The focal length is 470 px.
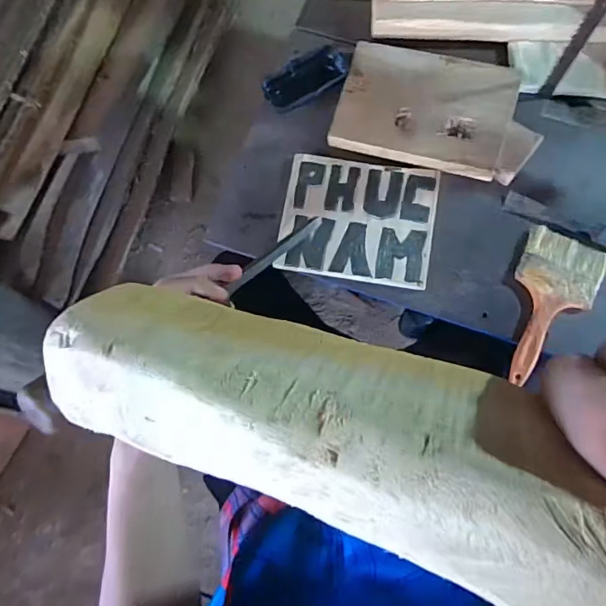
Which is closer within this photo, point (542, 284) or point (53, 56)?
point (542, 284)

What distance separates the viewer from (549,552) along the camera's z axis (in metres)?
0.102

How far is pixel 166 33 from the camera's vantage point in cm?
127.1

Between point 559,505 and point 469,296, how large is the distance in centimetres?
46.2

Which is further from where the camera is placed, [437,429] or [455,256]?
[455,256]

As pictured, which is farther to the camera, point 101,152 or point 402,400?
point 101,152

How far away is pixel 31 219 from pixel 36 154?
0.502ft

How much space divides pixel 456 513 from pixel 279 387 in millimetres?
55

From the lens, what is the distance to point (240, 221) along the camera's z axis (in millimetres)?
587

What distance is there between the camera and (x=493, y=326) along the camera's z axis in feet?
1.760

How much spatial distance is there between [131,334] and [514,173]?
54.3cm

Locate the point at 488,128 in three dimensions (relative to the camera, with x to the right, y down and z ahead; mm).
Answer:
(222, -208, 548)

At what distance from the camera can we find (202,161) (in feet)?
4.649

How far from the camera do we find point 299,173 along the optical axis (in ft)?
1.901

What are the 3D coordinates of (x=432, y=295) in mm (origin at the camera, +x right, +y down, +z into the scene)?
(151, -9, 539)

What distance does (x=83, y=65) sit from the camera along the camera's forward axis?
118.1 cm

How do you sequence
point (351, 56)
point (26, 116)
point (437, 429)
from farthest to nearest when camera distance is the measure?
point (26, 116)
point (351, 56)
point (437, 429)

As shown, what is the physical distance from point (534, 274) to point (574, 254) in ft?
0.175

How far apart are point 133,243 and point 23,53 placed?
1.590 ft

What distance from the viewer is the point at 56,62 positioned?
3.789 feet

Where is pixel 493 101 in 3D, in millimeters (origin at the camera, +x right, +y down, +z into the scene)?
(230, -243, 553)

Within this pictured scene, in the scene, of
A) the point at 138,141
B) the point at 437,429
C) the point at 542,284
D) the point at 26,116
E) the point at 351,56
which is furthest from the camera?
the point at 138,141

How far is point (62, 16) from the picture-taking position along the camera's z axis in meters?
1.156
